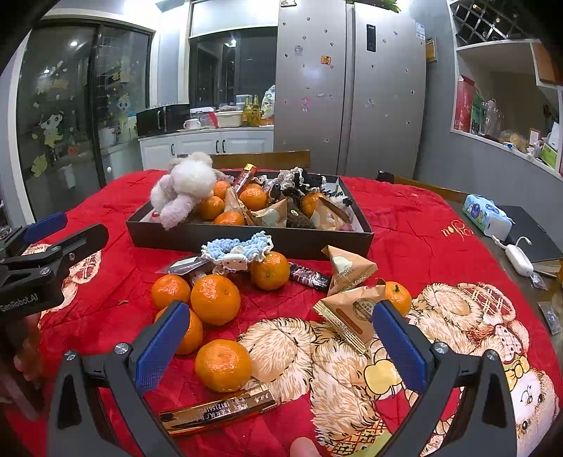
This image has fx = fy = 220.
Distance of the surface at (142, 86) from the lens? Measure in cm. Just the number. 147.4
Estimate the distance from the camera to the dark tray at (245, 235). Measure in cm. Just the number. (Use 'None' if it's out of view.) 22.9
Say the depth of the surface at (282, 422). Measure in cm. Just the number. 10.2
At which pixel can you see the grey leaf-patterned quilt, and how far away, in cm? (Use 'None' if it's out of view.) None
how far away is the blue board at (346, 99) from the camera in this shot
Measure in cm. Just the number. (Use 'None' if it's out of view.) None
